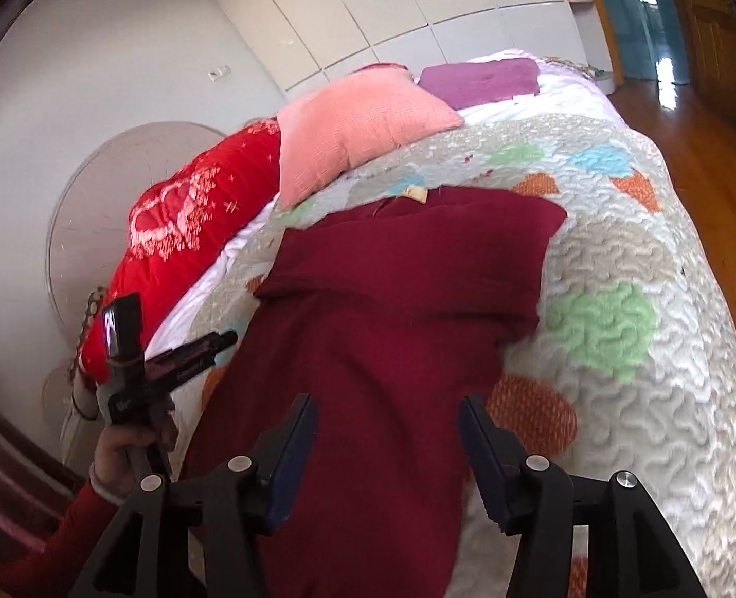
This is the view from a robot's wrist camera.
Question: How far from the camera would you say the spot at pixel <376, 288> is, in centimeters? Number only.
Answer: 34

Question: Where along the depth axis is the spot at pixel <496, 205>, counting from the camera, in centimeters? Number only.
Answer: 31

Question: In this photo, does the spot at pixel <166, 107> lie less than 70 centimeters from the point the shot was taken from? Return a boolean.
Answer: False

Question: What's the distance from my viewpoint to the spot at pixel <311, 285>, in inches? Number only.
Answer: 15

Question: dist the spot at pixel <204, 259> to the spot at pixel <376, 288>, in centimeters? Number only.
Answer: 56

